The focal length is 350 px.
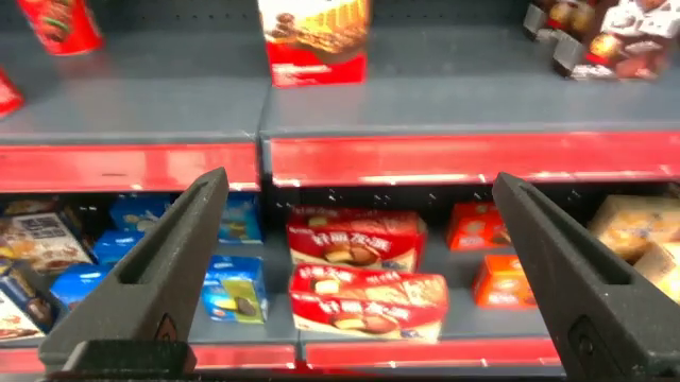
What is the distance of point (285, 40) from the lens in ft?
1.05

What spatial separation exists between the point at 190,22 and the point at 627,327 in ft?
1.79

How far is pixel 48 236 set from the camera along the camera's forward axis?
574mm

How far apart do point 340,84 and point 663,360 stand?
0.32m

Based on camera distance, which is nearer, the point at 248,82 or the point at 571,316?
the point at 571,316

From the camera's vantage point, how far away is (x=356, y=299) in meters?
0.49

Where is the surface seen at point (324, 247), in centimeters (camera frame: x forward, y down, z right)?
(61.0, 10.1, -2.7)

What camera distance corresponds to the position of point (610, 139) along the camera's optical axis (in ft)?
0.96

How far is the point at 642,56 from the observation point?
0.34 metres

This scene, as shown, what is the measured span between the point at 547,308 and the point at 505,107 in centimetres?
26.6

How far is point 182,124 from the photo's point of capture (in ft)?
0.97

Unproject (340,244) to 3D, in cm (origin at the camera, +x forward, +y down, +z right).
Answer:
(60.1, 9.4, 0.1)

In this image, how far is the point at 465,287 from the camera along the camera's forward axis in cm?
61.3

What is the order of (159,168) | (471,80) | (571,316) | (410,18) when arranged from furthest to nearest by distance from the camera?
(410,18) > (471,80) > (159,168) > (571,316)

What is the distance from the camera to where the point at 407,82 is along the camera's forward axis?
35.7 centimetres

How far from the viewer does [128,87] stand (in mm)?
357

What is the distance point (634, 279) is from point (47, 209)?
716 mm

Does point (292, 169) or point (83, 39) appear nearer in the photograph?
point (292, 169)

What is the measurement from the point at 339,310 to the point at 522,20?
48.3 centimetres

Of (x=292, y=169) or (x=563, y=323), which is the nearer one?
(x=563, y=323)

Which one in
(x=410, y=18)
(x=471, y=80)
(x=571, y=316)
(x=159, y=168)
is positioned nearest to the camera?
(x=571, y=316)

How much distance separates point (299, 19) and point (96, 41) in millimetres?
305

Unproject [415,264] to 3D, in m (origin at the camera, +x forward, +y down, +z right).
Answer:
(0.622, 0.134, 0.135)
